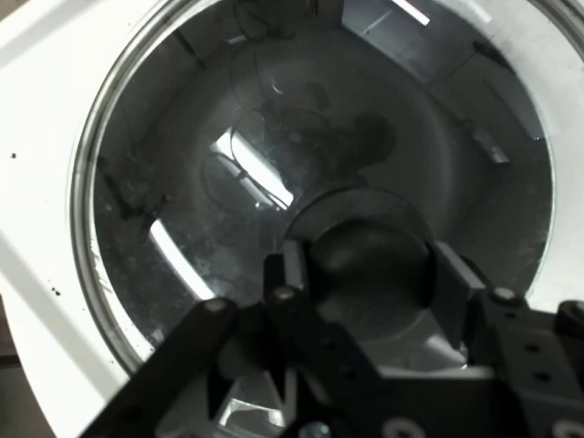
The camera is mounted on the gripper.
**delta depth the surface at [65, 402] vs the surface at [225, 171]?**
11.8 cm.

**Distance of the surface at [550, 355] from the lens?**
9.6 cm.

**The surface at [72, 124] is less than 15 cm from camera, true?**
No.

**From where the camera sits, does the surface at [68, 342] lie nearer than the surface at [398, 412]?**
No.

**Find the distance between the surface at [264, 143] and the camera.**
31.8 cm.

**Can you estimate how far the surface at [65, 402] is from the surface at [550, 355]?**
46.8 cm.

